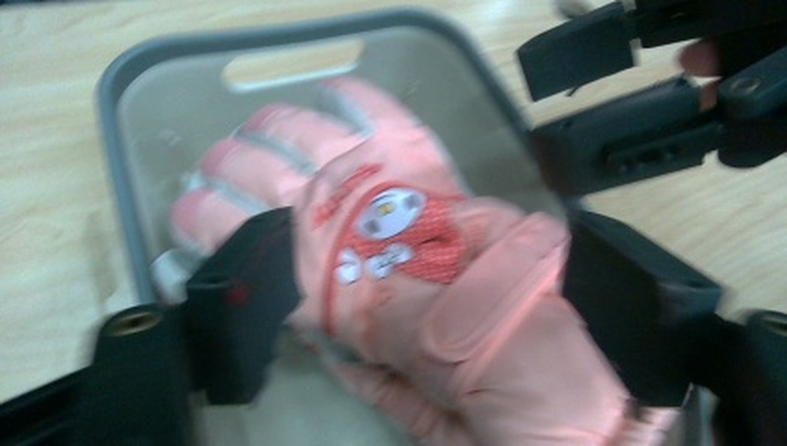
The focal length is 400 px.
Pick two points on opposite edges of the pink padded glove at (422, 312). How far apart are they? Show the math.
Actual span ≈ 9.2 cm
Opposite edges: (361, 395), (504, 203)
Span in pixels = sqrt((504 - 361)^2 + (395 - 203)^2) = 239 px
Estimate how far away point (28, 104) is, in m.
0.258
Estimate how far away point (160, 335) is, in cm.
6.2
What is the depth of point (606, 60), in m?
0.153
